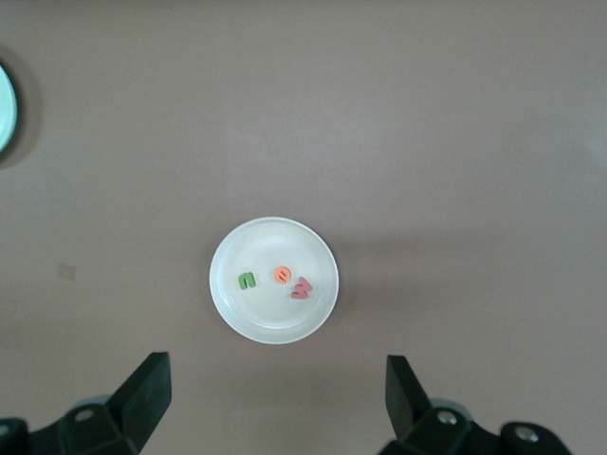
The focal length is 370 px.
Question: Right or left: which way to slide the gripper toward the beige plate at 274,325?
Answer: left

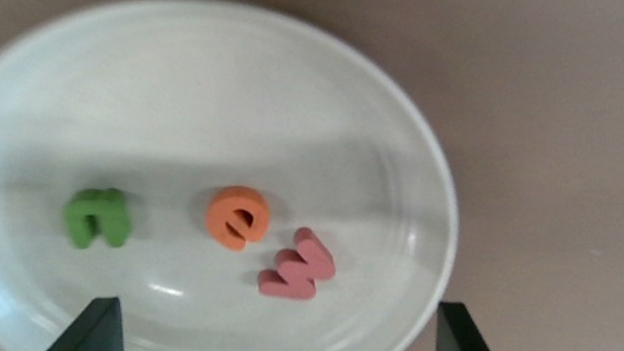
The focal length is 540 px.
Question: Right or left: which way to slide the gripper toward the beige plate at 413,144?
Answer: right

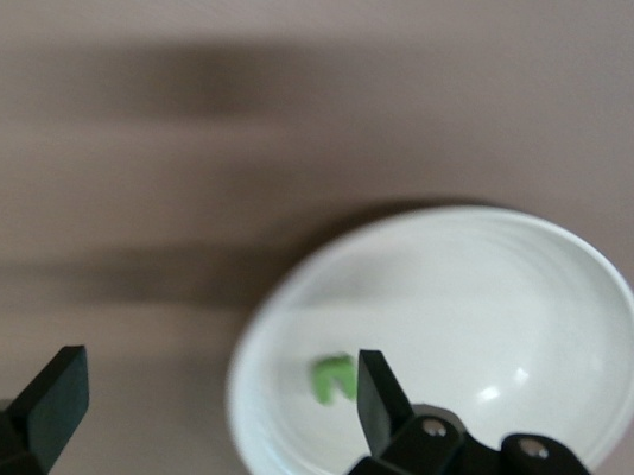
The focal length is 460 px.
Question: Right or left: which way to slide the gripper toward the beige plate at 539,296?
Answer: right

